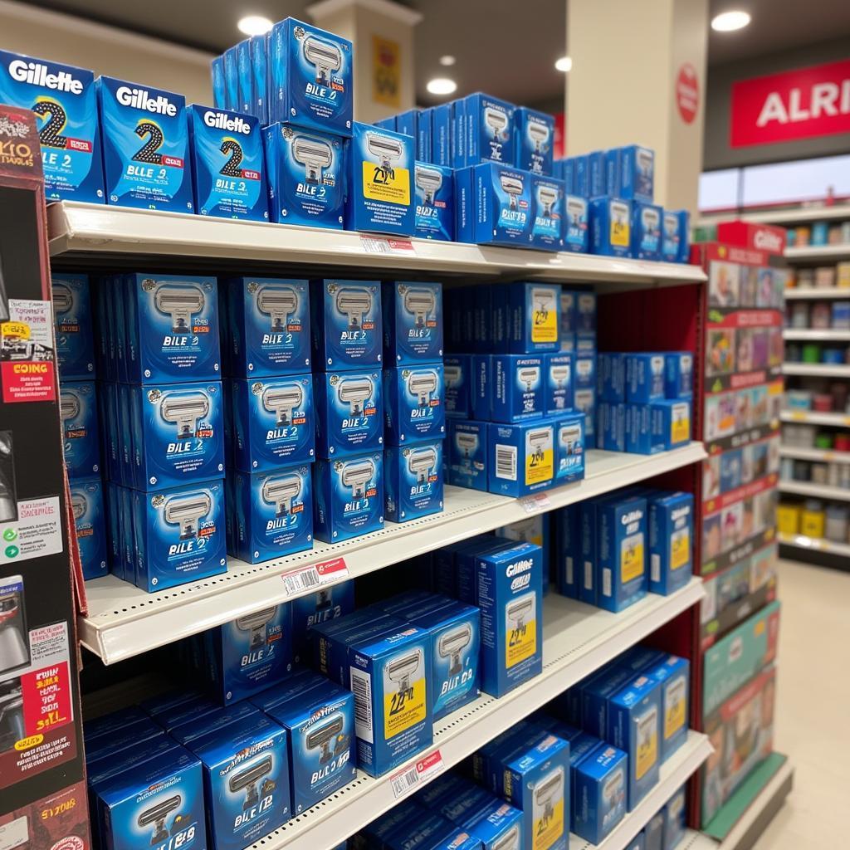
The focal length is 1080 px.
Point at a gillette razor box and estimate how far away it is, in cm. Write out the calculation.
Position in the image: (392, 697)
Endpoints: (385, 772), (397, 631)
Span in the image = sqrt((397 - 385)^2 + (772 - 631)^2) = 142 px
True span: about 12.3 cm
Depth = focal length * true span / span in the image = 1080 * 12.3 / 142 = 93.5 cm
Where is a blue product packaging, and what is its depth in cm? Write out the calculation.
Position in the image: (510, 616)
Endpoints: (505, 693), (514, 544)
Span in the image = sqrt((514 - 505)^2 + (693 - 544)^2) = 149 px
True span: about 14.7 cm
Depth = focal length * true span / span in the image = 1080 * 14.7 / 149 = 106.6 cm
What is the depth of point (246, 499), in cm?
87.0
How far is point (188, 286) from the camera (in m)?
0.817
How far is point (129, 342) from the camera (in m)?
0.807
